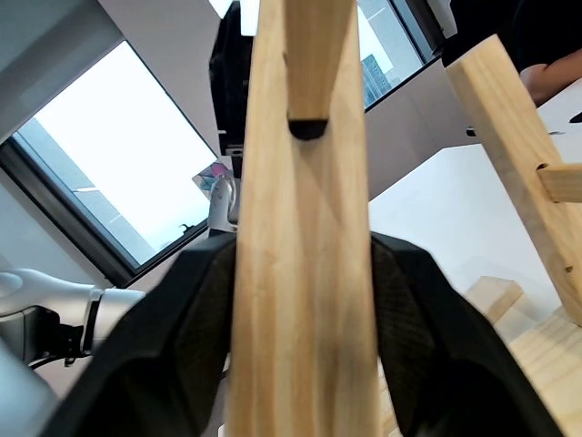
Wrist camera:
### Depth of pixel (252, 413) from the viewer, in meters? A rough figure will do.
Somewhere near 0.07 meters.

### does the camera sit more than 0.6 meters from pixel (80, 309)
no

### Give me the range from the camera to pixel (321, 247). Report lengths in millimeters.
Pixel (321, 247) sits about 86 millimeters away.

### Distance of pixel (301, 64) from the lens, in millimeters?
Looks like 68 millimeters.

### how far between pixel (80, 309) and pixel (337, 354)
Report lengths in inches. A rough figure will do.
Straight line: 12 inches.

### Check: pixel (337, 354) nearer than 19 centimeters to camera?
yes

